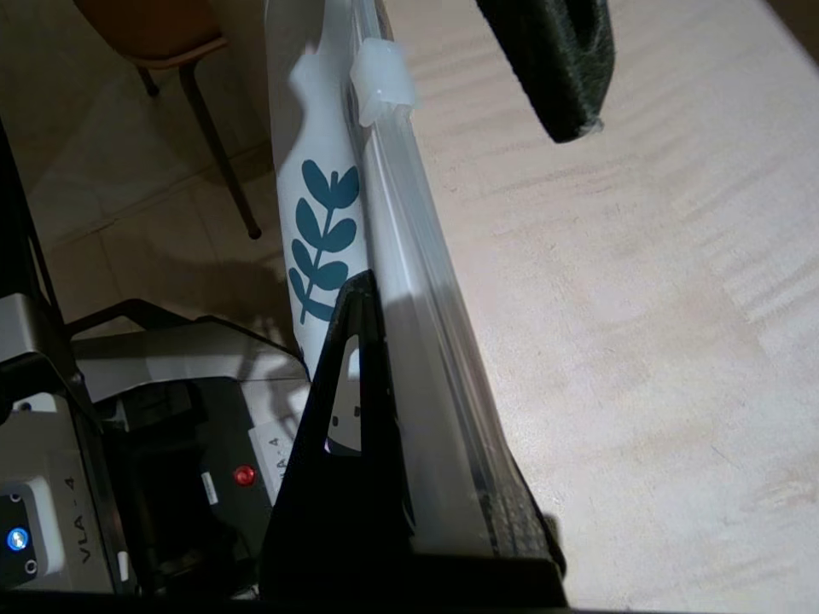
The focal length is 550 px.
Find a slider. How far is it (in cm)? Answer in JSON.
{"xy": [380, 81], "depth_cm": 7.7}
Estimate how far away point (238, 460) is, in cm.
70.8
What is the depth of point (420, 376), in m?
0.069
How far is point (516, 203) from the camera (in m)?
0.221
